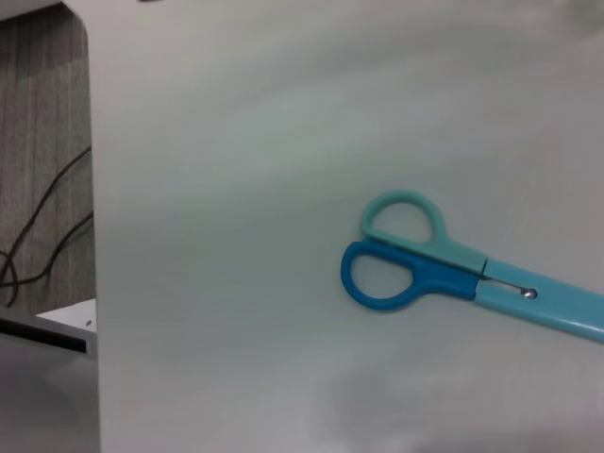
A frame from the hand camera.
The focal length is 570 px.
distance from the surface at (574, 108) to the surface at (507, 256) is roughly 0.07m
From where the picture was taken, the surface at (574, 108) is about 0.24m away.
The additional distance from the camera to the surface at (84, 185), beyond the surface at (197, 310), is 1.02m.
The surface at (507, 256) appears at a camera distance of 0.23m.
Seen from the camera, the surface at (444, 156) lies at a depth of 0.25m.
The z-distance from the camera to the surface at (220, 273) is 0.26m.
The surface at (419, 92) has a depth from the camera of 0.26m.
